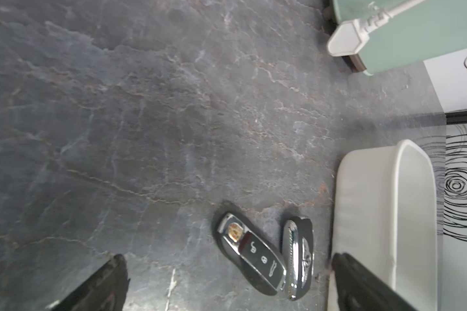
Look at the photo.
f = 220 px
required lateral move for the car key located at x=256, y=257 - Right
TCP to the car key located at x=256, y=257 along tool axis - 4 cm
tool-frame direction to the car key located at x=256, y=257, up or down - Down
